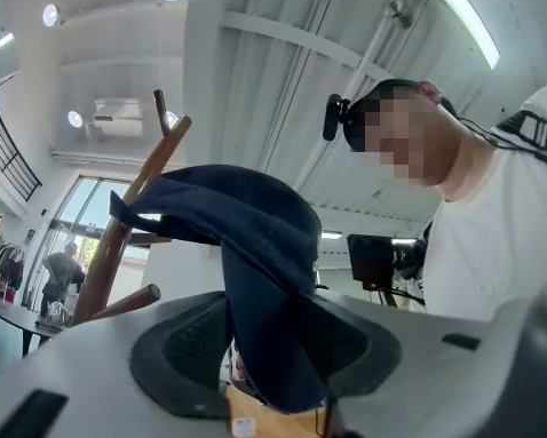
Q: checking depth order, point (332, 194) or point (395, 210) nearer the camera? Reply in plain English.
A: It looks like point (332, 194) is nearer.
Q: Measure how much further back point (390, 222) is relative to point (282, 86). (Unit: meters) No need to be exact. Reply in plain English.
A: Approximately 2.2 m.
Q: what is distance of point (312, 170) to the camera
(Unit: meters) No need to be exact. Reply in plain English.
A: Approximately 2.2 m.
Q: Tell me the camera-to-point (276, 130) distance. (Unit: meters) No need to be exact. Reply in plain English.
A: Point (276, 130) sits about 1.7 m away.
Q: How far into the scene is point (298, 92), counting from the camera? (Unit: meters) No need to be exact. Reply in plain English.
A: It's 1.3 m away.
